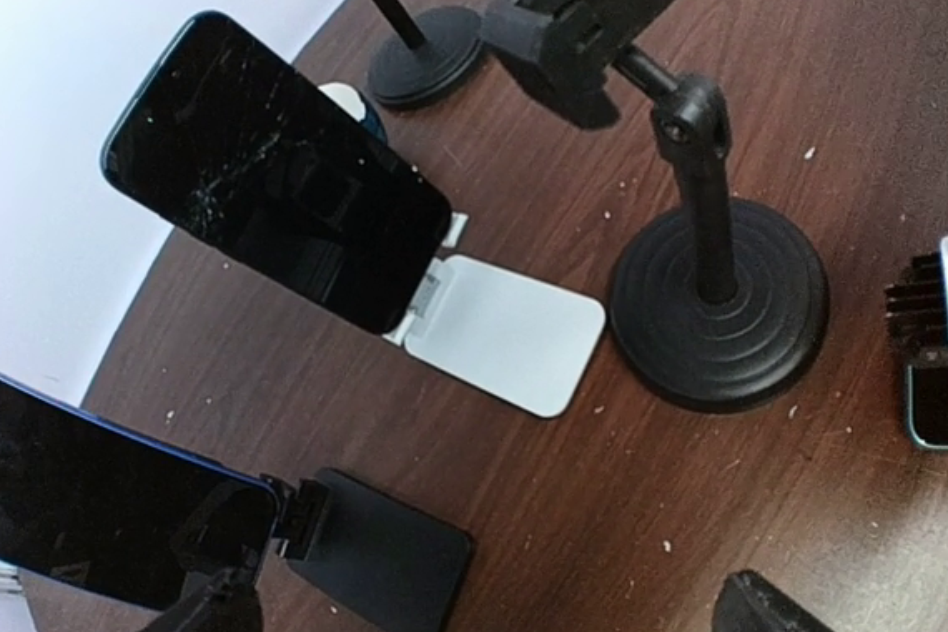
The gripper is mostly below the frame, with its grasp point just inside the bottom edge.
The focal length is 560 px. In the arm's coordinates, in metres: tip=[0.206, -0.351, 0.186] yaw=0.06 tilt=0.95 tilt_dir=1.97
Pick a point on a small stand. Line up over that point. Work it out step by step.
Small stand: at (720, 291)
Spot straight below the gripper: (642, 582)
Gap right in the image ~ 0.053 m
Gap up in the image ~ 0.124 m
Image right, in the arm's axes = (cos(yaw), sin(yaw)) = (cos(0.06), sin(0.06)) = (0.998, 0.060)
Image up, in the arm's axes = (-sin(yaw), cos(yaw)) = (-0.060, 0.998)
Move = gap right * image right + gap up * image up = 0.053 * (0.998, 0.060) + 0.124 * (-0.060, 0.998) = (0.045, 0.127) m
New position = tip + move = (0.206, -0.351) + (0.045, 0.127) = (0.251, -0.224) m
Distance to move = sqrt(0.045**2 + 0.127**2) = 0.135 m
Lined up to begin with (within 0.02 m)? 0.135 >= 0.02, so no
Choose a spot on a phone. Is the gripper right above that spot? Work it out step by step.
Phone: at (228, 145)
Spot straight below the gripper: (642, 582)
Gap right in the image ~ -0.093 m
Gap up in the image ~ 0.139 m
Image right, in the arm's axes = (cos(yaw), sin(yaw)) = (cos(0.06), sin(0.06)) = (0.998, 0.060)
Image up, in the arm's axes = (-sin(yaw), cos(yaw)) = (-0.060, 0.998)
Move = gap right * image right + gap up * image up = -0.093 * (0.998, 0.060) + 0.139 * (-0.060, 0.998) = (-0.101, 0.133) m
New position = tip + move = (0.206, -0.351) + (-0.101, 0.133) = (0.105, -0.218) m
Distance to move = sqrt((-0.101)**2 + 0.133**2) = 0.167 m
Lined up (within 0.02 m)? 0.167 >= 0.02, so no
